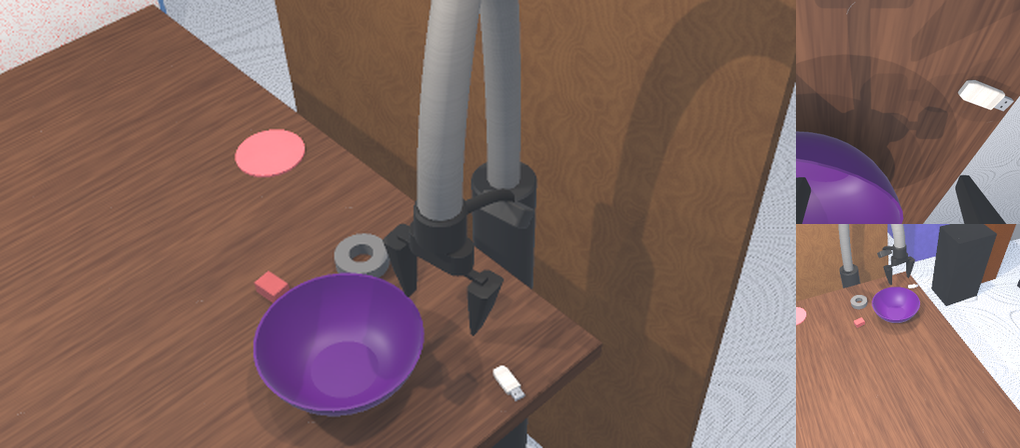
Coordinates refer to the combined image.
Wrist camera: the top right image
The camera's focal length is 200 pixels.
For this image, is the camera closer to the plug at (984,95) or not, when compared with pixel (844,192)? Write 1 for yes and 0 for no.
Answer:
1
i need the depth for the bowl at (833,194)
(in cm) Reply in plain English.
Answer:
The bowl at (833,194) appears at a camera distance of 25.2 cm.
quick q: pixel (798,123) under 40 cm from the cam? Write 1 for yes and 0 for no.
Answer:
1
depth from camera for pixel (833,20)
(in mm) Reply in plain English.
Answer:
The camera sees pixel (833,20) at a depth of 126 mm.
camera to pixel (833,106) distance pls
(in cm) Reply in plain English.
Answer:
Seen from the camera, pixel (833,106) lies at a depth of 17.2 cm.
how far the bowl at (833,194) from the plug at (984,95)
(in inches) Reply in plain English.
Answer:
distance from the bowl at (833,194) to the plug at (984,95) is roughly 8.7 in
